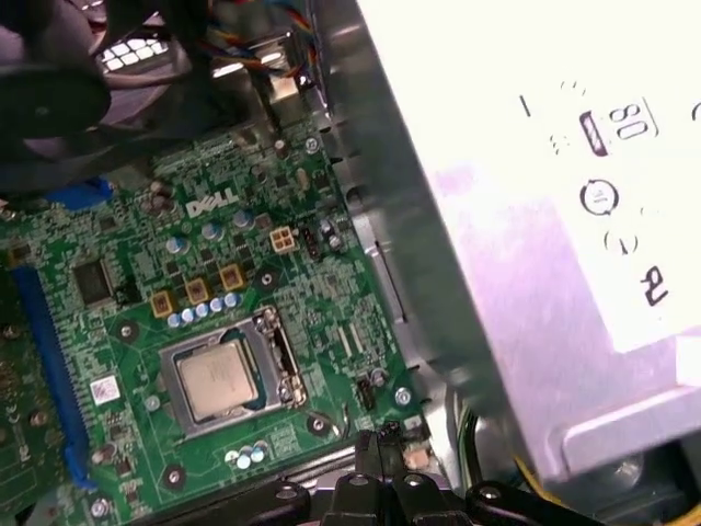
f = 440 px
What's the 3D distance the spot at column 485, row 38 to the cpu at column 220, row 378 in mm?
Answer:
~182 mm
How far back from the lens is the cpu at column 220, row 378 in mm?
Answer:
~207 mm
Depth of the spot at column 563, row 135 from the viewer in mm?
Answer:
~74 mm
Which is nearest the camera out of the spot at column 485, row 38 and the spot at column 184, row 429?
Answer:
The spot at column 485, row 38
